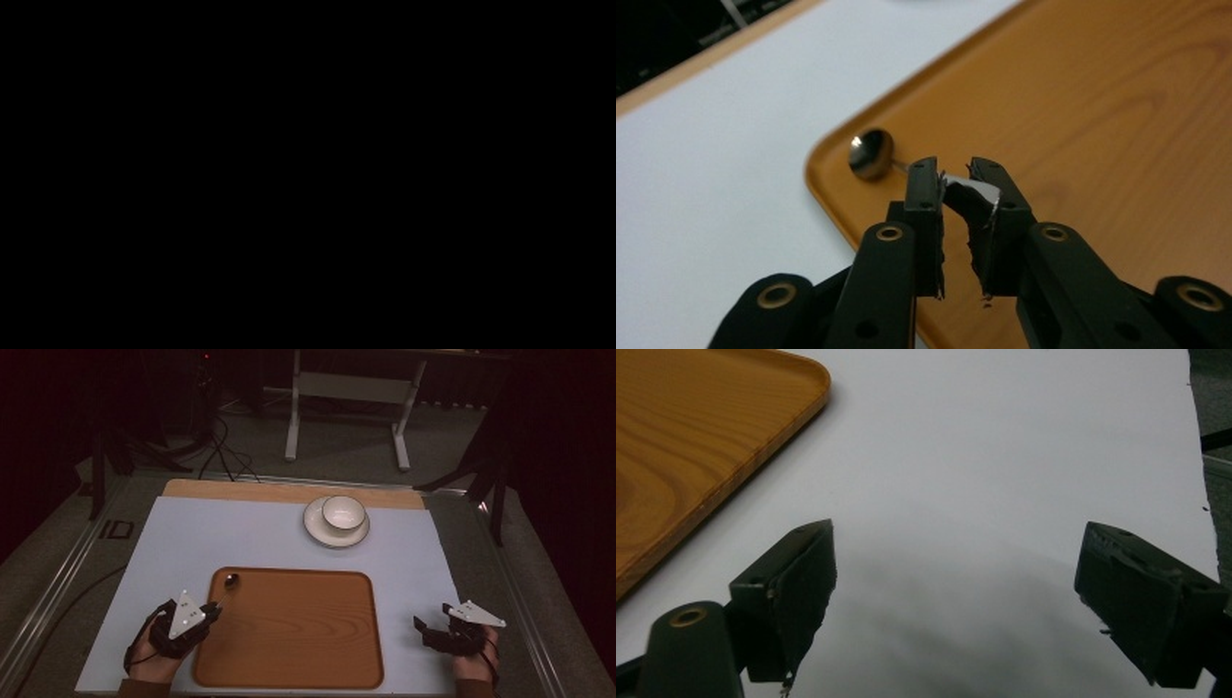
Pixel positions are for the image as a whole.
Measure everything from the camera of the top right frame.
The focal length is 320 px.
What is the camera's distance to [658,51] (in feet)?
4.676

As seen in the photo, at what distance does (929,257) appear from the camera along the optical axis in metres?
0.081

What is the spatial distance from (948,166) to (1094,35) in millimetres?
171

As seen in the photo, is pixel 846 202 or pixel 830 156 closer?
pixel 846 202

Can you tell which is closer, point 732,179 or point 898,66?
point 732,179

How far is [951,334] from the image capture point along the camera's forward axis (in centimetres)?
14.8

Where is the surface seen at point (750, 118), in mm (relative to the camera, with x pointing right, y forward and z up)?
(-158, 287, 51)

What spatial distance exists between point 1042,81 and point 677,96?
0.368 m

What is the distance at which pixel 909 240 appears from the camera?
0.071 metres

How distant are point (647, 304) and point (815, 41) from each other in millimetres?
277

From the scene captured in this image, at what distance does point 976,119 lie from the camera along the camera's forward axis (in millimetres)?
226

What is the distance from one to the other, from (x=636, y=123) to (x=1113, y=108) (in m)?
0.437

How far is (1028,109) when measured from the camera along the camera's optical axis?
0.729 feet

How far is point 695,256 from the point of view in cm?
20.8

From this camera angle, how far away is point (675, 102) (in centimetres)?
33.0

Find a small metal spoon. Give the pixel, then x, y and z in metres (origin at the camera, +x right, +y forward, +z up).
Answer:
(874, 155), at (-0.031, 0.204, 0.012)

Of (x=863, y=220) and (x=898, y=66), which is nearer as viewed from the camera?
(x=863, y=220)

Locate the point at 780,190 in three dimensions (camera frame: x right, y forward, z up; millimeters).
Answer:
(-102, 226, -12)

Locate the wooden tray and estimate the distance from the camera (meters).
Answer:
(1127, 109), 0.206 meters
